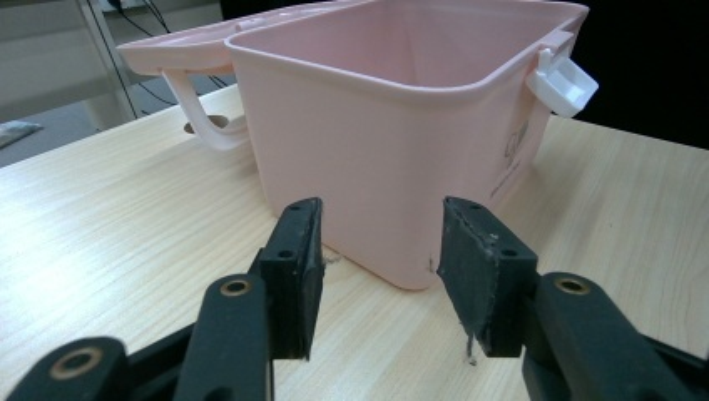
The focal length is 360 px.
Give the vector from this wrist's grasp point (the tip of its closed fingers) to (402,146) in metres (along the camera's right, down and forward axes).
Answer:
(0.011, -0.025, 0.045)

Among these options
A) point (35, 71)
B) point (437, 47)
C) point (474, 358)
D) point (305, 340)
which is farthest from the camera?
point (35, 71)

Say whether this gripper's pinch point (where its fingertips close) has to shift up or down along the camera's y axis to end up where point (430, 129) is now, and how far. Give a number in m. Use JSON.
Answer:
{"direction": "up", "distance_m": 0.031}

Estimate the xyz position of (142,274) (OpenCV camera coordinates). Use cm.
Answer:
(-13.9, 4.9, 23.7)

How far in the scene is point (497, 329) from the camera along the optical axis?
0.249 feet

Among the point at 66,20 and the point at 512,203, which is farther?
the point at 66,20

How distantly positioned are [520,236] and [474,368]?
0.111 metres

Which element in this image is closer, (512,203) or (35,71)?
(512,203)

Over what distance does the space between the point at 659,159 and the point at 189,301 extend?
41.0 centimetres

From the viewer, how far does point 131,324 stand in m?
0.206

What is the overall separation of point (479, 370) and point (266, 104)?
180 mm

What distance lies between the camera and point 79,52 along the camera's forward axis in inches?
49.31

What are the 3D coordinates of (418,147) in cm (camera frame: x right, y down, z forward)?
(2.7, -2.2, 15.4)

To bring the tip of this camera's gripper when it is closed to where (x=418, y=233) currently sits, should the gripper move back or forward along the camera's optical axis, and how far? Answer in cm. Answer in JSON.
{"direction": "forward", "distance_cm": 7.4}

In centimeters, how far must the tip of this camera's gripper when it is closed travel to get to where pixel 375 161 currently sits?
6.4

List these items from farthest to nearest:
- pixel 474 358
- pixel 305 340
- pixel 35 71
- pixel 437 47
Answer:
1. pixel 35 71
2. pixel 437 47
3. pixel 474 358
4. pixel 305 340

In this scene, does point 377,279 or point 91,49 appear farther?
point 91,49

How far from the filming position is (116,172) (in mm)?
337

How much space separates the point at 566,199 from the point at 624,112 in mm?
491

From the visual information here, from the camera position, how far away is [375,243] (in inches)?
8.20

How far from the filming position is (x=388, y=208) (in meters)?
0.184

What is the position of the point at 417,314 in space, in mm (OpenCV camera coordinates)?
(36, 65, 207)

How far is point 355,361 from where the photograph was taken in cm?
18.5

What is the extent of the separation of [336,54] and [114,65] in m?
1.413

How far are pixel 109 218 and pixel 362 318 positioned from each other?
0.220 m

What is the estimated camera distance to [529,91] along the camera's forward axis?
0.675 feet

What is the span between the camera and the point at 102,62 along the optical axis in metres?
1.308
